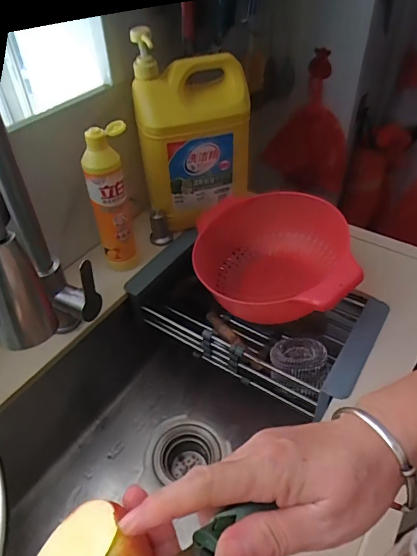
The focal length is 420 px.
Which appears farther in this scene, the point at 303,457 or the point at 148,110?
the point at 148,110

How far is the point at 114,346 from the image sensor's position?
75.4 centimetres

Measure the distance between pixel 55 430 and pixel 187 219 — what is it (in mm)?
438

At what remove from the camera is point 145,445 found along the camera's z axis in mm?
700

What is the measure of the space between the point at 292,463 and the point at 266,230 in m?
0.540

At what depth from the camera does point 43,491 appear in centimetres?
67.5

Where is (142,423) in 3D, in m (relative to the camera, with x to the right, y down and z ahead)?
(-0.116, 0.253, 0.733)

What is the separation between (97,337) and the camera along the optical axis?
74.4 centimetres

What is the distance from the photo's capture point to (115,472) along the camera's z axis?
0.677 m

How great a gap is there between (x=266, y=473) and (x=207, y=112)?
0.623 metres

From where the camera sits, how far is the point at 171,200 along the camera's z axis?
72.1 centimetres

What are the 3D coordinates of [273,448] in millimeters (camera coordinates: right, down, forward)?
(35, 92, 227)

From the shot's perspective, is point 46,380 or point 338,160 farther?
point 338,160

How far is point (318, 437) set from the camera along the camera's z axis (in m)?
0.233

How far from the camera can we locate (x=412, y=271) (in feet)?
2.391

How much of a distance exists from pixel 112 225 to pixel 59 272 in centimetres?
11.7

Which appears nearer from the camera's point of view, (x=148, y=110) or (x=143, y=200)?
(x=148, y=110)

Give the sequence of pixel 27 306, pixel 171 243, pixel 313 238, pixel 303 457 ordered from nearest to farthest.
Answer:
pixel 303 457 < pixel 27 306 < pixel 313 238 < pixel 171 243

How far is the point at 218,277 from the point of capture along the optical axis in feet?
2.308

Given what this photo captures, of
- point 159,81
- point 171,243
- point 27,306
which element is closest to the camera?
point 27,306

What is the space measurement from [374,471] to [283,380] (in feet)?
1.269

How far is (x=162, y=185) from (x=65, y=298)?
0.257 meters

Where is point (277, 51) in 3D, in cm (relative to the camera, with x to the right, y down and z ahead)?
(12.9, -42.4, 78.4)
